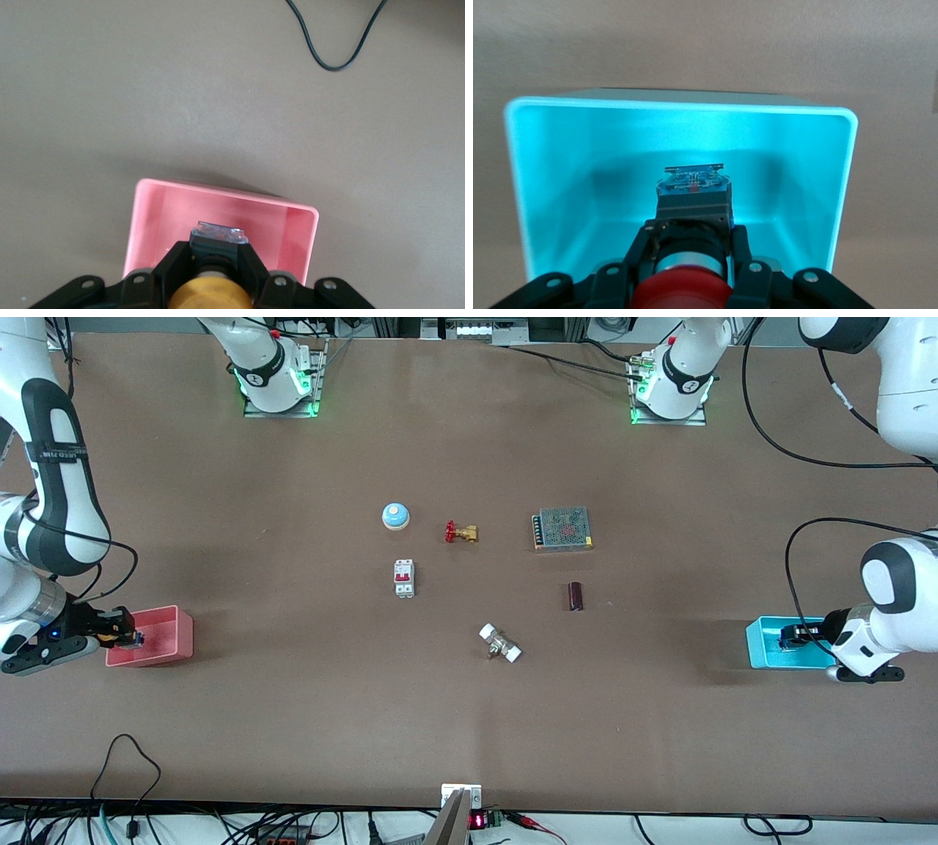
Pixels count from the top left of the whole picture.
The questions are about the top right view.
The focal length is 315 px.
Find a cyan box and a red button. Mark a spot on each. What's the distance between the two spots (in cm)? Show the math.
Cyan box: pixel (540, 170), depth ≈ 14.2 cm
Red button: pixel (682, 293), depth ≈ 9.7 cm
Difference across the image ≈ 7.6 cm
Depth difference = 14.2 - 9.7 = 4.5 cm
Straight-line distance = √(difference across the image² + depth difference²) = √(7.6² + 4.5²) = 8.8 cm
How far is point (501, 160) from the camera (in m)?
0.203
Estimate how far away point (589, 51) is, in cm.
18.8
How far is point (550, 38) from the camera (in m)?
0.185
